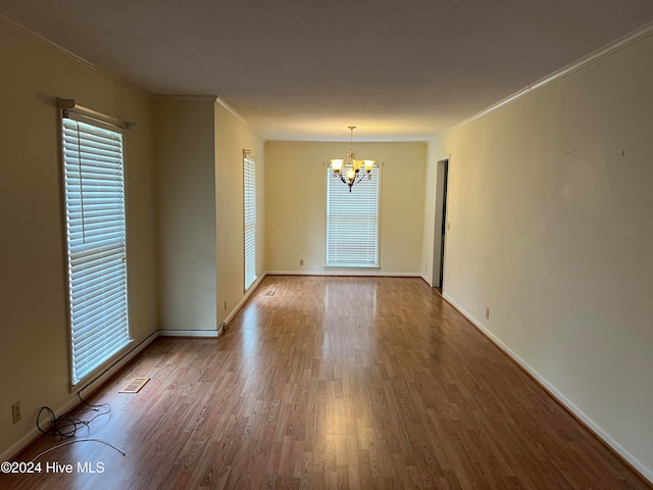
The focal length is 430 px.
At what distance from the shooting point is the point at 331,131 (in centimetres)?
645

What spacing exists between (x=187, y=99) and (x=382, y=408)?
3.38 metres

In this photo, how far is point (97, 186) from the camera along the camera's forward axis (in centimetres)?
328

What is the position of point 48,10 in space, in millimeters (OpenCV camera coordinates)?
(-1427, -1202, 2211)

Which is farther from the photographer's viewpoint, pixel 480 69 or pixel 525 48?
pixel 480 69

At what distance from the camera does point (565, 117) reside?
319 cm

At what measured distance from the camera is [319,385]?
3.50m

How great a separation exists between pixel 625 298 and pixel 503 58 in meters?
1.71

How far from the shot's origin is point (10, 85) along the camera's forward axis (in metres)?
2.37

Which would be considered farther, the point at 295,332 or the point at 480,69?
the point at 295,332

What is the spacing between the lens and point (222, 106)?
4570mm

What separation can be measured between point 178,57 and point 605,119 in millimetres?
2848

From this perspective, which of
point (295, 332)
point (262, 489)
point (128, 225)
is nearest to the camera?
point (262, 489)

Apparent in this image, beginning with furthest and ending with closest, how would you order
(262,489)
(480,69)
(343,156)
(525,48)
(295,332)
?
(343,156), (295,332), (480,69), (525,48), (262,489)

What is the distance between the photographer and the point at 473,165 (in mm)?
5234

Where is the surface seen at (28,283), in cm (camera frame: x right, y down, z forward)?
(-175, 22, 253)

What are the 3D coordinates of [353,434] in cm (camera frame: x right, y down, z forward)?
(18, 123, 279)

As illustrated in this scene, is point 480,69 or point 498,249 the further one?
point 498,249

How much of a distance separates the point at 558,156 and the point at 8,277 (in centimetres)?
374

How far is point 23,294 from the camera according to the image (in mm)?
2494

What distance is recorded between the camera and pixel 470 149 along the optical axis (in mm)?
5348

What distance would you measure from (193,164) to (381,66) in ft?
7.26

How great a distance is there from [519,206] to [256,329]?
3053 millimetres
